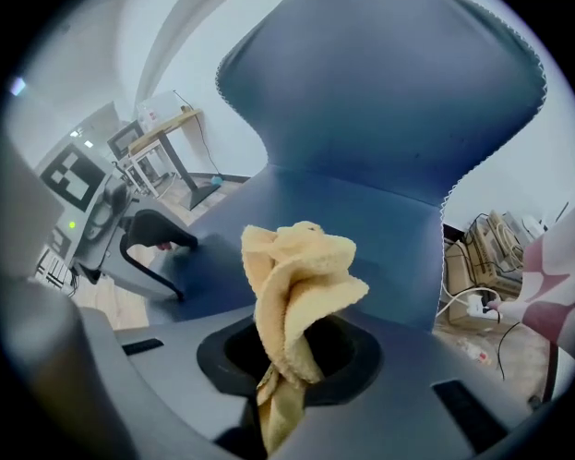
Operator: What's the depth of pixel <188, 260> in this frame in centimeters?
Robot: 18 cm
Operator: Distance of pixel <246, 137> from camera < 39 cm?
Robot: no
Operator: Find the depth of pixel <412, 304>. (in centimeters)
Robot: 9 cm
Operator: Please report the distance between the lens and pixel <298, 115>. (in centimeters)
Robot: 20 cm
